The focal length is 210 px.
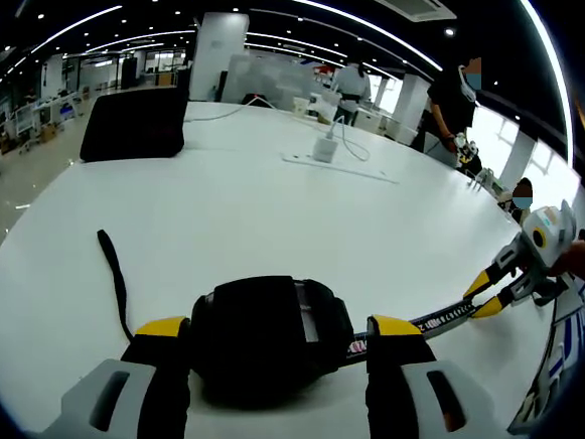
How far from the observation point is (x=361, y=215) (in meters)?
0.325

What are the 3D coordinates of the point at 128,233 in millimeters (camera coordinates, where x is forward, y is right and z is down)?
(188, -185, 15)

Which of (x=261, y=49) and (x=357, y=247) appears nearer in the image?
(x=357, y=247)

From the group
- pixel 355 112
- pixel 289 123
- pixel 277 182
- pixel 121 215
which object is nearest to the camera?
pixel 121 215

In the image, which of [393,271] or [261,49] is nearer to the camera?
[393,271]

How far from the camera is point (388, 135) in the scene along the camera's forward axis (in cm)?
516.5

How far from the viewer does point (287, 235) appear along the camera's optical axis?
25.0 centimetres

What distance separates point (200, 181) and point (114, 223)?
14.5 centimetres

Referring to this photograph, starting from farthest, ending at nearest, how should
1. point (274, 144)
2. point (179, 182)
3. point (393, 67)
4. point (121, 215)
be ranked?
point (393, 67)
point (274, 144)
point (179, 182)
point (121, 215)

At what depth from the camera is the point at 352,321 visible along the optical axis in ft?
0.578

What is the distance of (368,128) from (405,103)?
2.916 metres

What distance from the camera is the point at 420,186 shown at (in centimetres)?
55.1

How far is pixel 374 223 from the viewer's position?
1.045ft

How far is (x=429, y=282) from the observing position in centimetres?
23.8

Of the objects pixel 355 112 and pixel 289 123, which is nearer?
pixel 289 123

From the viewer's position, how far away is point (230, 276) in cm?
18.7

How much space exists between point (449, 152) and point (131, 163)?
1.658 meters

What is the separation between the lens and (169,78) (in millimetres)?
3640

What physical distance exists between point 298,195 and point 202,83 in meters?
4.906

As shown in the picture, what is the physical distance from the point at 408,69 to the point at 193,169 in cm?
679.4

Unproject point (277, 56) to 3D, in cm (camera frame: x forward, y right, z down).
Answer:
(485.4, -38.6, -472.3)

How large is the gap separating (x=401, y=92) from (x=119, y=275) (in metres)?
6.861

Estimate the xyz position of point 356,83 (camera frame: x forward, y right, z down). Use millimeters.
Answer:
(2341, 881, -1827)
